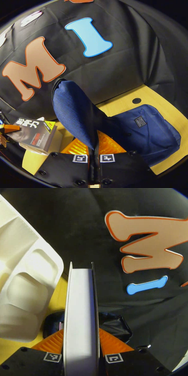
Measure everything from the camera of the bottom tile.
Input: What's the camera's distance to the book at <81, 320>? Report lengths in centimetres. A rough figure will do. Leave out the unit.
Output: 10
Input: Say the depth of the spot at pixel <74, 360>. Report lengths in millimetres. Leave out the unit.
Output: 72
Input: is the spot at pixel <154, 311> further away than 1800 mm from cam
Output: no
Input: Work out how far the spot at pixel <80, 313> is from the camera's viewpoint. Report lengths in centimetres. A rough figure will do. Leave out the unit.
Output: 11
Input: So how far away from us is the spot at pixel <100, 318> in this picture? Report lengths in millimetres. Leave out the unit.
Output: 420
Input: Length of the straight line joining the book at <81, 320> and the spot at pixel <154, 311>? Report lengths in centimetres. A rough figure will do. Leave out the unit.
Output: 98
